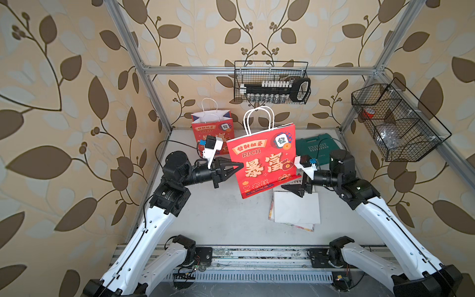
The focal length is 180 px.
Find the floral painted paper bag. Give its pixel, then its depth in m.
(309, 227), 0.830 m
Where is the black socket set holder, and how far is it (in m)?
(298, 89), 0.853 m
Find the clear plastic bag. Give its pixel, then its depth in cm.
(388, 138), 71.3 cm
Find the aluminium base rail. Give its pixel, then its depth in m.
(301, 263), 0.746 m
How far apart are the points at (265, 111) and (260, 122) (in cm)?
75.3
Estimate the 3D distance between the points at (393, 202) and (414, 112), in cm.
41.8
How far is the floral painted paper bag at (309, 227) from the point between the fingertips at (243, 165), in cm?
50.0
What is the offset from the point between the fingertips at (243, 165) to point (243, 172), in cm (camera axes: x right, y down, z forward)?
0.2, 2.6, 1.2
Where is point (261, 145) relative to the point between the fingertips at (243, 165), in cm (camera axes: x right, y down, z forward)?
5.6, -6.1, -2.2
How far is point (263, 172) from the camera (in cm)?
61.5
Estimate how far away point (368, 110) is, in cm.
89.0
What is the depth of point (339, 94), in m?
1.06
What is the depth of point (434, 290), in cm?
36.0
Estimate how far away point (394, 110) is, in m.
0.80
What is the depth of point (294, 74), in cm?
92.8
